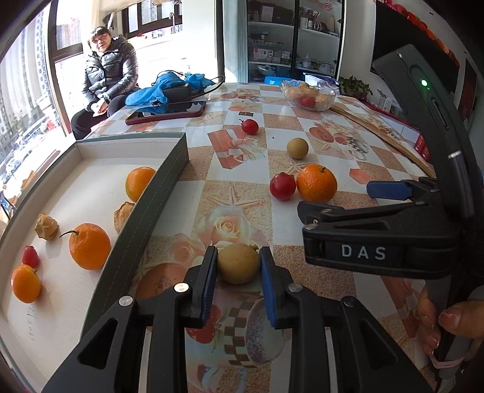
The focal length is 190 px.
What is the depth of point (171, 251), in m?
0.13
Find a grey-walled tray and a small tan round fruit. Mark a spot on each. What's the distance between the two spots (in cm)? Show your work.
Grey-walled tray: at (157, 193), depth ≈ 14.2 cm
Small tan round fruit: at (238, 264), depth ≈ 10.3 cm
Gap across the image ≈ 7.9 cm
Depth gap = 14.2 - 10.3 = 3.9 cm
Straight-line distance = sqrt(gap across the image^2 + depth gap^2) = sqrt(7.9^2 + 3.9^2) = 8.8 cm
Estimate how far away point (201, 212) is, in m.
0.15
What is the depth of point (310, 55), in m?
1.26
